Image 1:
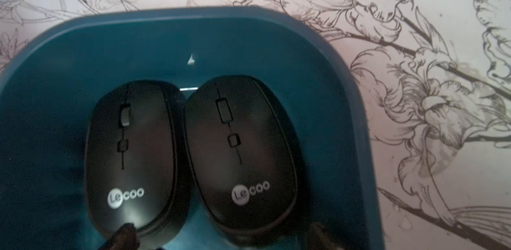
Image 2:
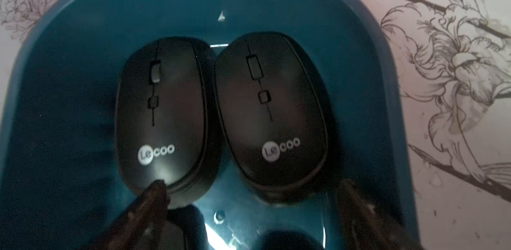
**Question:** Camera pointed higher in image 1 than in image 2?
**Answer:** Yes

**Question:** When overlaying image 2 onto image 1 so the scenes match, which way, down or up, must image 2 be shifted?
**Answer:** Down

